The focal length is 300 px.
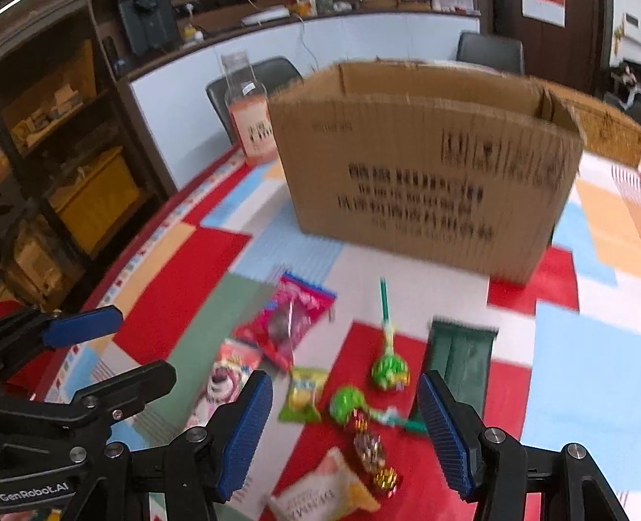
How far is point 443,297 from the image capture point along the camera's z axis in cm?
24.0

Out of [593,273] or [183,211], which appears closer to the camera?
[593,273]

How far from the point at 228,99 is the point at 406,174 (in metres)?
0.329

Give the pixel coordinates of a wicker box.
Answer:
[609,124]

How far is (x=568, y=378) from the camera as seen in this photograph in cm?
16.4

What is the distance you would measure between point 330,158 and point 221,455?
21.5cm

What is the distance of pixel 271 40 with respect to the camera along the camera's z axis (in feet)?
3.804

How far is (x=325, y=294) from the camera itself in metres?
0.241

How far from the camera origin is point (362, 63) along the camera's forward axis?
284 mm

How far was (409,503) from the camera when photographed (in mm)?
139

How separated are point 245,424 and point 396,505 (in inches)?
5.30

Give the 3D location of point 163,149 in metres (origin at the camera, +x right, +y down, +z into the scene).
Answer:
(-0.549, -0.399, 0.908)

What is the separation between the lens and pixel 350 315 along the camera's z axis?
9.74 inches

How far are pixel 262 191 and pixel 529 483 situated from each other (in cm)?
41.6

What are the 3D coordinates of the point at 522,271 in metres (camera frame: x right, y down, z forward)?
(0.170, 0.005, 0.215)

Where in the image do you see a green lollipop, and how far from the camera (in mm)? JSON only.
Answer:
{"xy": [348, 403], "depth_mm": 176}

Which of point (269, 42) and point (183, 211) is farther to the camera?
point (269, 42)

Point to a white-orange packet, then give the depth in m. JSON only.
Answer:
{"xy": [324, 496], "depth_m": 0.135}

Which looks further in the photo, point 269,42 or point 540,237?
point 269,42

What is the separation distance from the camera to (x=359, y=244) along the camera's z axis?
300 millimetres
